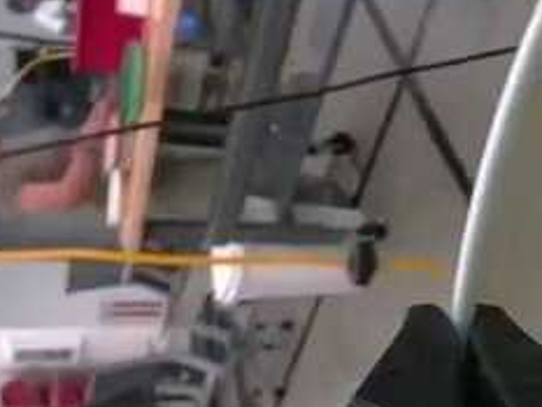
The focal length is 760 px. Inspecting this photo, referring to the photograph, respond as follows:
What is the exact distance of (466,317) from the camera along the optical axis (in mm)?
98

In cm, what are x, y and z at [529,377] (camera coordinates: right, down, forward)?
(2.7, 1.9, 7.7)

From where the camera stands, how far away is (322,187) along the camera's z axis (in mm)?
3375

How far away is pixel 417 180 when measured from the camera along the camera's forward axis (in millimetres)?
2767

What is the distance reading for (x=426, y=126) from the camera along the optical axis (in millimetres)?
2710

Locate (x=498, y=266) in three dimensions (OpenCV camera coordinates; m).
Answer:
(0.034, 0.009, 0.108)

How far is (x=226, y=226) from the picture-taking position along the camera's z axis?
9.070 ft

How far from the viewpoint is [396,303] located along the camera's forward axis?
9.524 ft

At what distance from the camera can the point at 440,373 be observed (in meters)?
0.079

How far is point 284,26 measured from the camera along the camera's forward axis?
2315 mm

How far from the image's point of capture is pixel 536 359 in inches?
3.19

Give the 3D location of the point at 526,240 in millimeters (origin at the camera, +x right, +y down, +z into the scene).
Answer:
(39, 6, 111)
